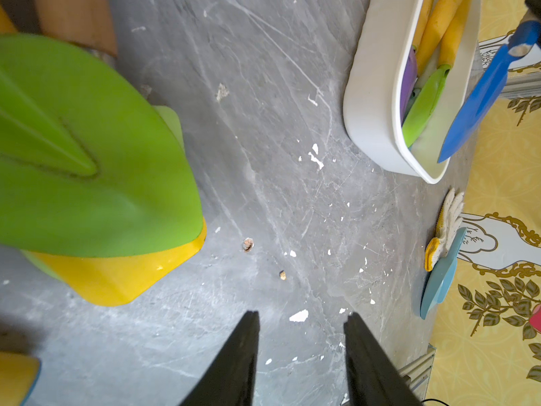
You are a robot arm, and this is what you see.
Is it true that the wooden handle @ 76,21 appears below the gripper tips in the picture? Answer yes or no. No.
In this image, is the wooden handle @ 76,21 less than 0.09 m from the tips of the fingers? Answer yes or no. No.
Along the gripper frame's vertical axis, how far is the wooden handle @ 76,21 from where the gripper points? Up: 0.105 m.
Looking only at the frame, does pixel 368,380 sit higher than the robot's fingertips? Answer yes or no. No.
